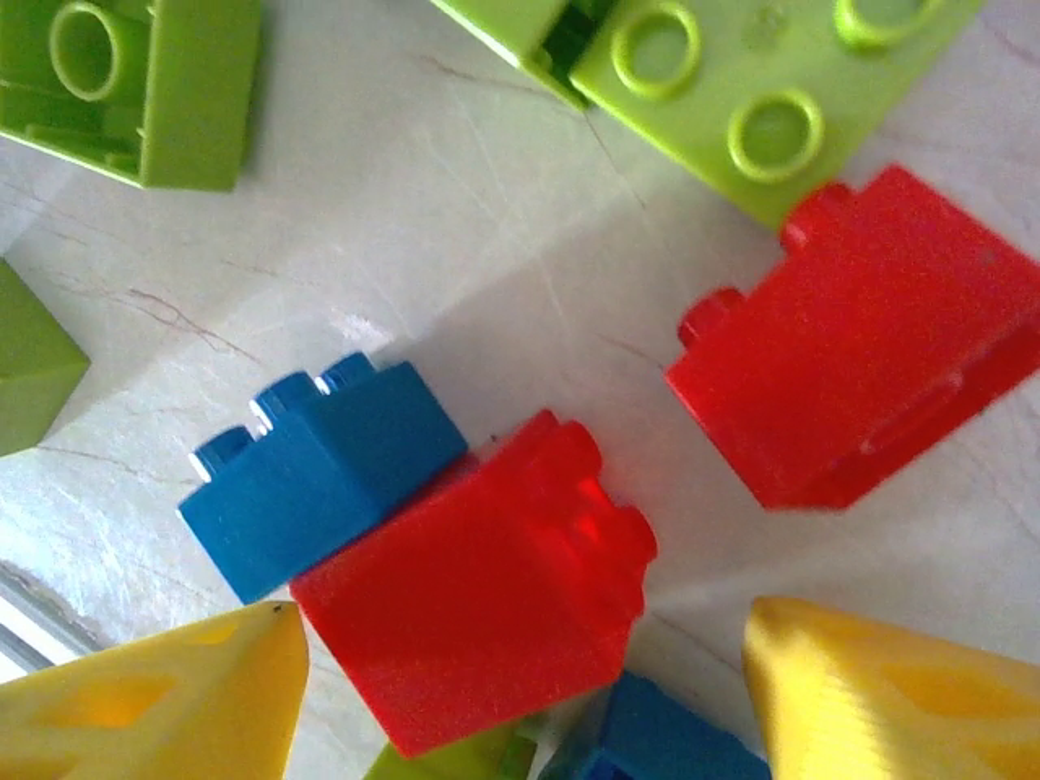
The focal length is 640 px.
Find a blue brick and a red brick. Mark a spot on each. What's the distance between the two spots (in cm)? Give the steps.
Blue brick: pixel (317, 470), depth ≈ 9.1 cm
Red brick: pixel (470, 602), depth ≈ 8.6 cm
Gap across the image ≈ 2.8 cm
Depth gap = 9.1 − 8.6 = 0.5 cm
Straight-line distance = √(gap across the image² + depth gap²) = √(2.8² + 0.5²) = 2.8 cm
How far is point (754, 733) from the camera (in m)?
0.11
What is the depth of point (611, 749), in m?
0.09
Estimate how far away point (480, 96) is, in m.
0.10
